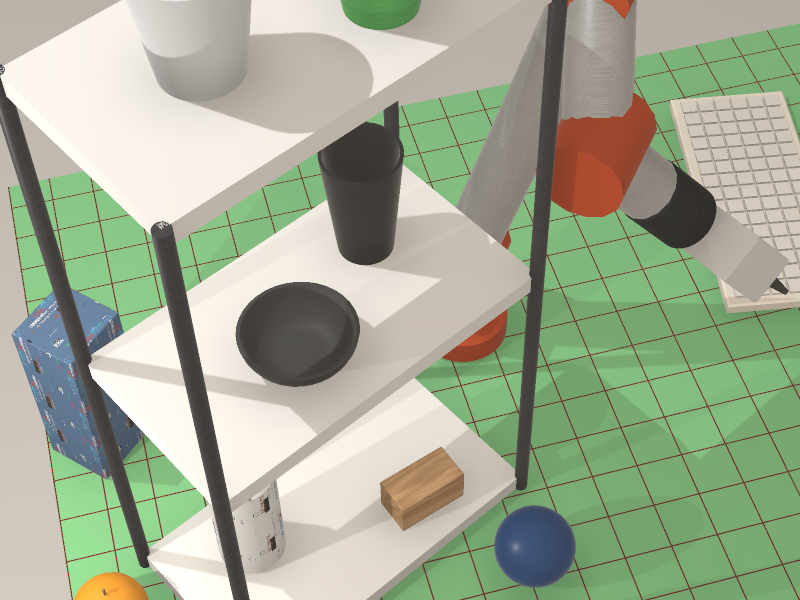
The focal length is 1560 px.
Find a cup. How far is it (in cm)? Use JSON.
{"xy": [363, 202], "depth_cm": 117.5}
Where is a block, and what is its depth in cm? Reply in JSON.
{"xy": [422, 488], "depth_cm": 142.4}
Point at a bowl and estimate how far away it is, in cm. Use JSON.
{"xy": [298, 333], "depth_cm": 120.1}
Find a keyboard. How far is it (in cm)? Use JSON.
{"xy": [748, 176], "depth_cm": 170.4}
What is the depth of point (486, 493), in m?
1.47
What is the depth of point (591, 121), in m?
1.15
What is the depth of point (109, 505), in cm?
148.5
